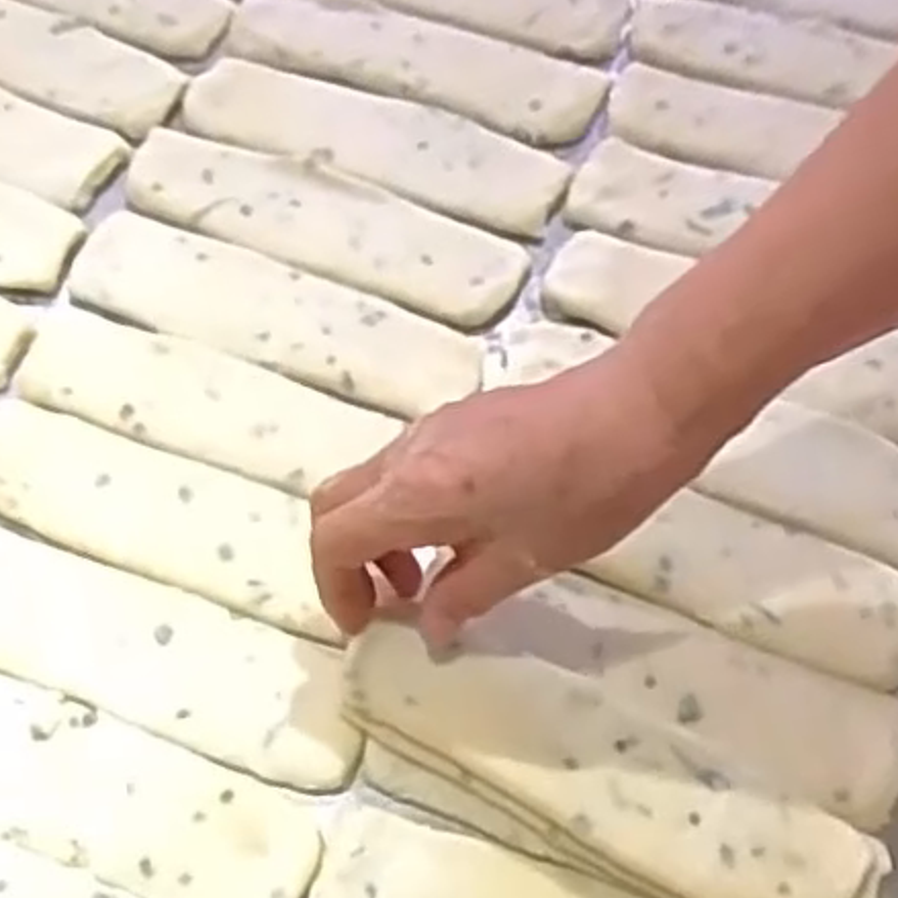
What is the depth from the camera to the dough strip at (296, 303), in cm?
57.3
